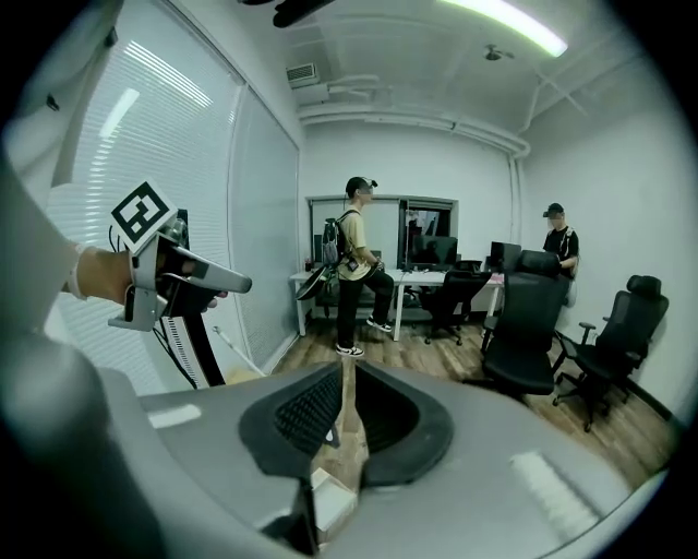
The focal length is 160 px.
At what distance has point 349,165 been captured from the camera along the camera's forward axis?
2016 mm

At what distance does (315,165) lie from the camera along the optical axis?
2.039 m

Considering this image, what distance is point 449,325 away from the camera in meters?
1.843

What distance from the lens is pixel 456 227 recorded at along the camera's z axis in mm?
2113

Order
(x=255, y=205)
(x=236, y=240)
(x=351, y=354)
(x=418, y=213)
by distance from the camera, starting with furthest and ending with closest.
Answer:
(x=418, y=213), (x=351, y=354), (x=255, y=205), (x=236, y=240)

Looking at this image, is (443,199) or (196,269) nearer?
(196,269)

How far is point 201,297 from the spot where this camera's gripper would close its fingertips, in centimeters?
20.0

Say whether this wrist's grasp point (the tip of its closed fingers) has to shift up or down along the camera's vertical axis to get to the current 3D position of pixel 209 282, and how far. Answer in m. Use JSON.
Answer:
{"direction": "up", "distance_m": 0.050}

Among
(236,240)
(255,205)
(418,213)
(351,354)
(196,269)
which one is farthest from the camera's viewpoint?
(418,213)

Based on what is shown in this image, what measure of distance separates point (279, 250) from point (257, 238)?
0.369 m

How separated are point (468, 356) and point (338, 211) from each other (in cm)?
249.0

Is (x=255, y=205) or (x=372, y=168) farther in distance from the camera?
(x=372, y=168)

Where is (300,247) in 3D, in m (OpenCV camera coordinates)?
(-0.624, -0.430, 2.103)

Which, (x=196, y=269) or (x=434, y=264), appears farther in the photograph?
(x=434, y=264)

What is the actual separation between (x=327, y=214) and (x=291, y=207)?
0.697 metres

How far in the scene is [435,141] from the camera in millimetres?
1799

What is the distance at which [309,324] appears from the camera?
7.505 feet

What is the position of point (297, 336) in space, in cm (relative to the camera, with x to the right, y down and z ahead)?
(-63.7, 71.8, 196.5)

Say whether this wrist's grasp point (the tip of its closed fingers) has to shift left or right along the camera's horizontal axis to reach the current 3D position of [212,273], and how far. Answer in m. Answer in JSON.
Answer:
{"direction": "left", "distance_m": 0.152}

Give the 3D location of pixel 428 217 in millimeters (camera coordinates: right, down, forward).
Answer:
(1248, -965, 2323)

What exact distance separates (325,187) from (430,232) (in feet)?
5.632

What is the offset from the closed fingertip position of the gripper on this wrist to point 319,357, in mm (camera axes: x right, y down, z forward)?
(-289, 748, 1485)

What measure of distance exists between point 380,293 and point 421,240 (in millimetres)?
913

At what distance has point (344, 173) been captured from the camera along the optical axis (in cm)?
205.2

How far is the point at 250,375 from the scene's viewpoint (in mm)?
814

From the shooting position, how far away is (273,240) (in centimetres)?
143.3

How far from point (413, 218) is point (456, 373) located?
210.8 cm
